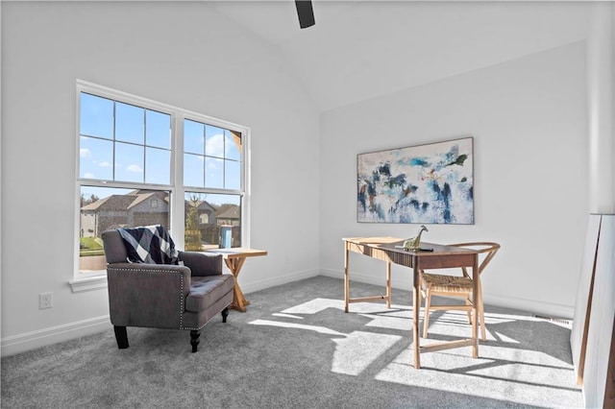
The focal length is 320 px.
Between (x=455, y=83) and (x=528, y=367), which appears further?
(x=455, y=83)

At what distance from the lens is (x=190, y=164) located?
141 inches

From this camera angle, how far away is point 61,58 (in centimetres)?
259

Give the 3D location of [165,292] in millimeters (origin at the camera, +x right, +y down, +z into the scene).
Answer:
(-1029, 638, 2297)

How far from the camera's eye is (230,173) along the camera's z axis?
400cm

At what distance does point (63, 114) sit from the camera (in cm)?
260

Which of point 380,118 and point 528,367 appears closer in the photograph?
point 528,367

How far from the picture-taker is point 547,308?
3.21m

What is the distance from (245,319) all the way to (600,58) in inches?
135

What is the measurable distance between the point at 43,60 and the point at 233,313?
2.70 m

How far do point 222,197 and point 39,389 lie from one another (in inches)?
95.6

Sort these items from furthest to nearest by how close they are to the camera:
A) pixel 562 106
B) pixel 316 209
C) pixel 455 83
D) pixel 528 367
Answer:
pixel 316 209 > pixel 455 83 > pixel 562 106 > pixel 528 367

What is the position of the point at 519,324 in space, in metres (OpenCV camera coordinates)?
(1.94, 1.11, 2.90)

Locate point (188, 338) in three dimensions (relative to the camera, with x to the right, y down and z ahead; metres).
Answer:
(-0.97, 1.10, 2.58)

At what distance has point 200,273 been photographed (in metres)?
2.94

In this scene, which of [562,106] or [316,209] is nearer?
[562,106]

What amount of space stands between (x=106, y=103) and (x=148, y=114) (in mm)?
387

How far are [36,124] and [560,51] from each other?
4812 mm

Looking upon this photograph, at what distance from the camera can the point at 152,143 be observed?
129 inches

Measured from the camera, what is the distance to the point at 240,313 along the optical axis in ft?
10.5

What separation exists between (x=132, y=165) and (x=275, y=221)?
195 cm

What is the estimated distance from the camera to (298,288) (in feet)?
13.9

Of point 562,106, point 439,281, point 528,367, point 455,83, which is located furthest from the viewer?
point 455,83
